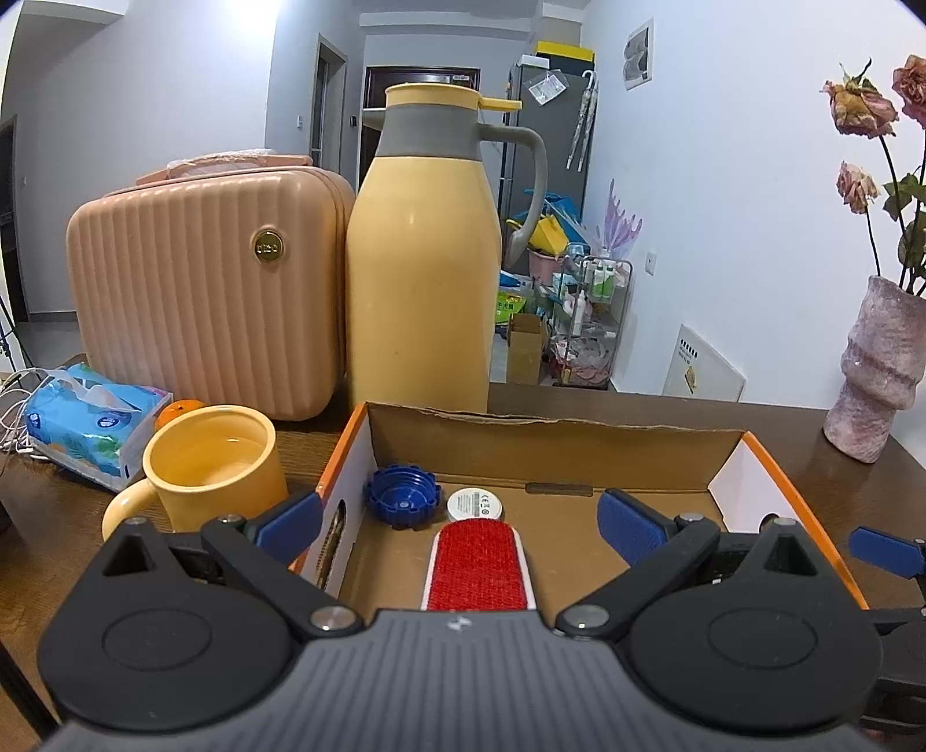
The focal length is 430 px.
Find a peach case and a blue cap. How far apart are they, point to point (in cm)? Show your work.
Peach case: at (181, 309), depth ≈ 32.6 cm
Blue cap: at (403, 494), depth ≈ 30.7 cm
Gap in the image plane ≈ 25.6 cm
Depth gap = 32.6 - 30.7 = 1.9 cm
Total distance = √(gap in the image plane² + depth gap²) = √(25.6² + 1.9²) = 25.7 cm
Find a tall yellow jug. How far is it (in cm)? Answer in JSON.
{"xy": [422, 233], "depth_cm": 31.7}
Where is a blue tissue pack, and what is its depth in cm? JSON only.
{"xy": [91, 424], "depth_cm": 26.0}
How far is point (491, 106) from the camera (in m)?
0.31
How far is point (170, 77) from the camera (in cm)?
174.6
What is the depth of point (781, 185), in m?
0.80
